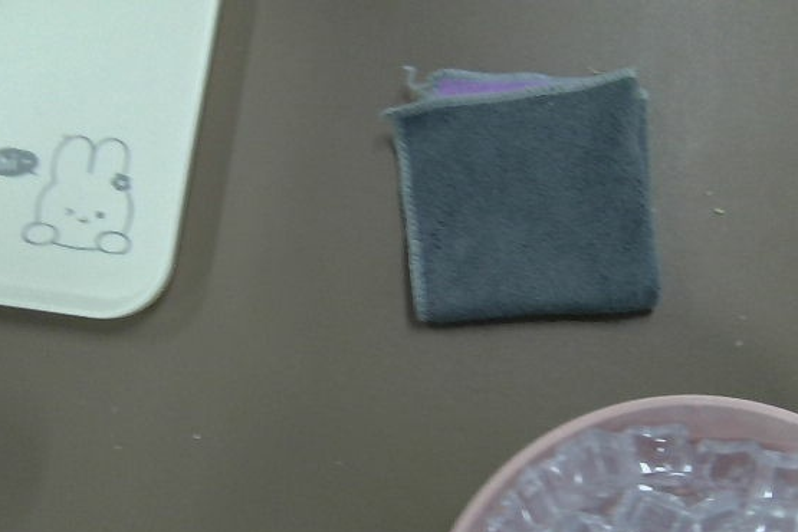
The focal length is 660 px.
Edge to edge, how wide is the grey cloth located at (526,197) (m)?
That'd be about 0.123 m.
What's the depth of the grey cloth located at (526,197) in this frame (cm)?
33.8 cm.
